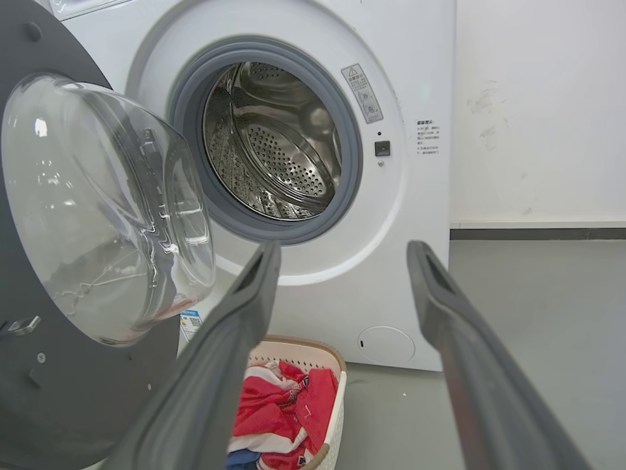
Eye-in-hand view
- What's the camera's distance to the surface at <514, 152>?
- The surface at <514, 152> appears at a camera distance of 92.0cm.
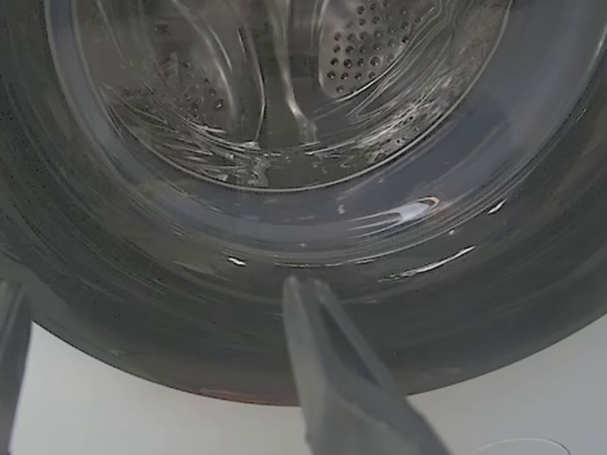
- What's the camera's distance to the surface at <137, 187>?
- The surface at <137, 187> appears at a camera distance of 39.0cm.
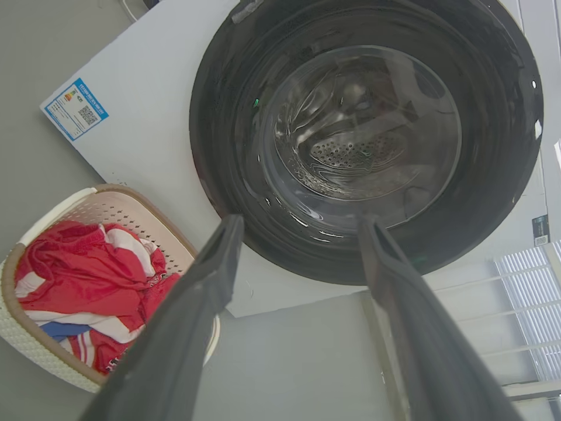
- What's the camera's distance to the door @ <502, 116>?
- The door @ <502, 116> appears at a camera distance of 32.9cm.
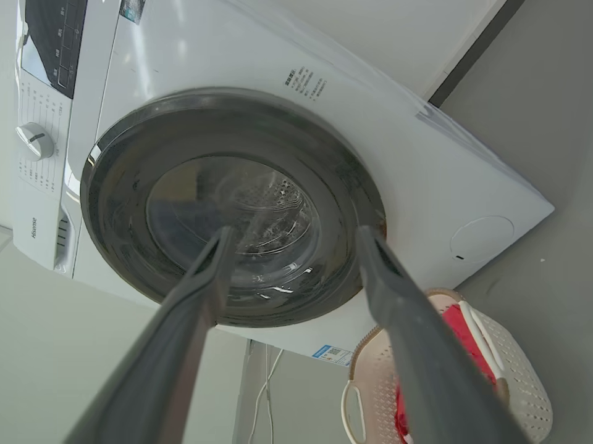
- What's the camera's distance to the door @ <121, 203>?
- The door @ <121, 203> appears at a camera distance of 46.8cm.
